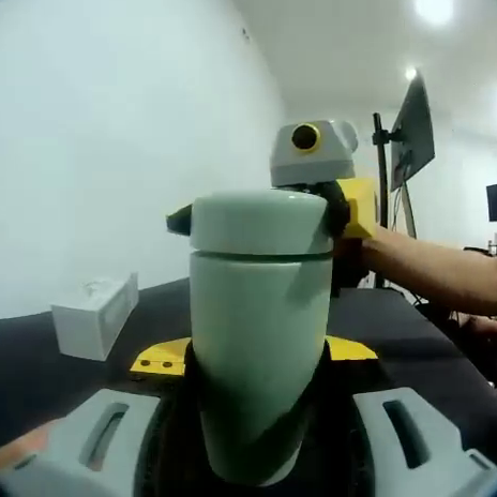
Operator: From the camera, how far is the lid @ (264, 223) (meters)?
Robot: The lid @ (264, 223) is at a depth of 0.068 m.
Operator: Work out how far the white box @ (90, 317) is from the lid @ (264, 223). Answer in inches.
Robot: A string stretched from the white box @ (90, 317) to the lid @ (264, 223) would measure 9.1 in.
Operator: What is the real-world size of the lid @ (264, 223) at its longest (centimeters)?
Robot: The overall length of the lid @ (264, 223) works out to 4.5 cm.
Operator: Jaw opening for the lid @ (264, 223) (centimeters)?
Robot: The real-world width of the lid @ (264, 223) is close to 2.0 cm.
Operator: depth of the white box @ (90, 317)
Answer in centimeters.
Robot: The white box @ (90, 317) sits 19.0 cm from the camera.
